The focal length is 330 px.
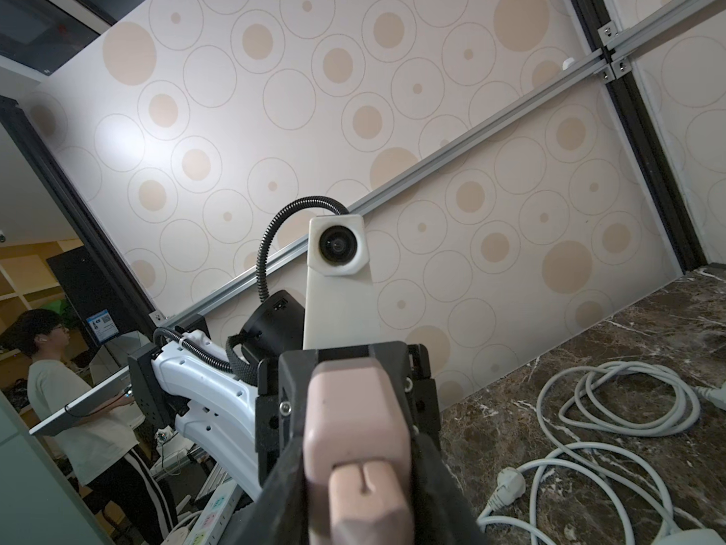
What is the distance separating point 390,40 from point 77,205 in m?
0.688

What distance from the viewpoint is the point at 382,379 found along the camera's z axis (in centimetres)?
9.6

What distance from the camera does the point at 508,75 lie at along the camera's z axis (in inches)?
24.83

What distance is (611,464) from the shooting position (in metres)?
0.418

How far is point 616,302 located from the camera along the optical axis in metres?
0.708

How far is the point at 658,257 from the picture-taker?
0.691 m

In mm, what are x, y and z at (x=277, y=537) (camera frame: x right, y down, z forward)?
(-16, 46, 62)

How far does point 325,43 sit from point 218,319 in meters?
0.564

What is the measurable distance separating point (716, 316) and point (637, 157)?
30.6 cm

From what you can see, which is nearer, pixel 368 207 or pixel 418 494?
pixel 418 494

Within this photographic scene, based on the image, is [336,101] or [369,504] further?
[336,101]

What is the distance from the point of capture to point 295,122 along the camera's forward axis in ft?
2.112

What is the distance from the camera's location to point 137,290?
0.692m

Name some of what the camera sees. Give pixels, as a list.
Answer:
- standing person [54, 360]

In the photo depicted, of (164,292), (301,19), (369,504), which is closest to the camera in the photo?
(369,504)

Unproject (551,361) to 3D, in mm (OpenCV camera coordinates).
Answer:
(356, 157, 631)

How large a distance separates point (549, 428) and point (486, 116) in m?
0.528

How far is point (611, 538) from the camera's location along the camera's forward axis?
1.170 ft
